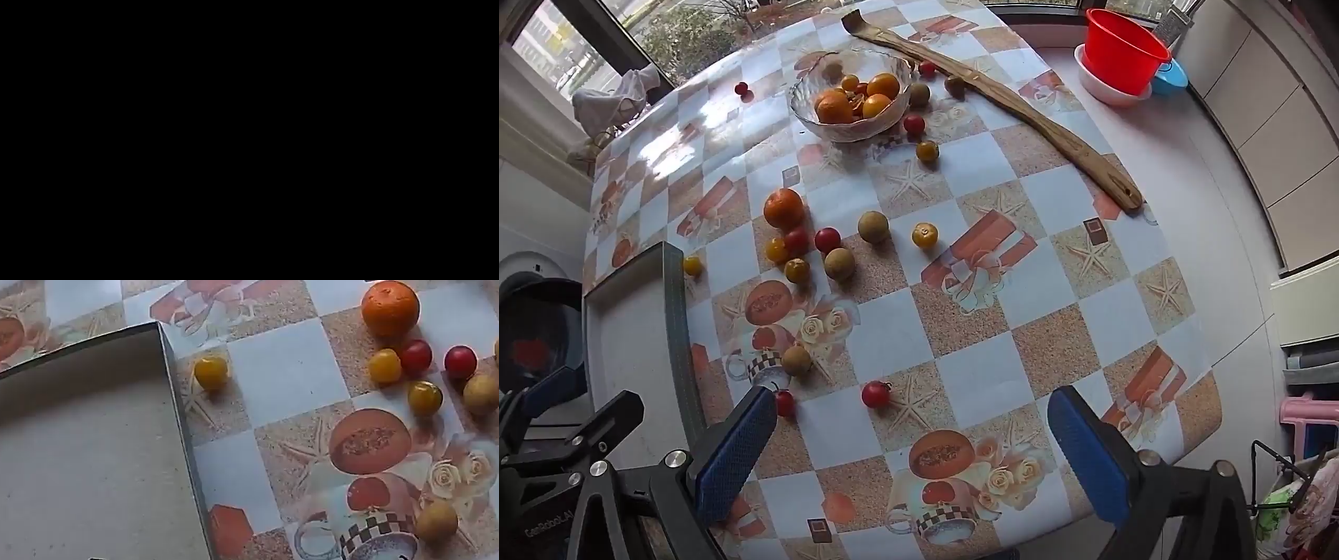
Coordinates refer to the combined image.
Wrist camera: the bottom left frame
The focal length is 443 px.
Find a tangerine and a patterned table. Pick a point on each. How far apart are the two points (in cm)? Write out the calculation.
Tangerine: at (390, 307), depth ≈ 26.7 cm
Patterned table: at (271, 377), depth ≈ 28.5 cm
Difference across the image ≈ 8.6 cm
Depth difference = 28.5 − 26.7 = 1.8 cm
Distance = √(difference across the image² + depth difference²) = √(8.6² + 1.8²) = 8.8 cm
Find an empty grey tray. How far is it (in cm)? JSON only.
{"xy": [71, 492], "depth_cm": 25.8}
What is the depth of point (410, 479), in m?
0.270
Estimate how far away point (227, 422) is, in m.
0.276
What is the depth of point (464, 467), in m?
0.272
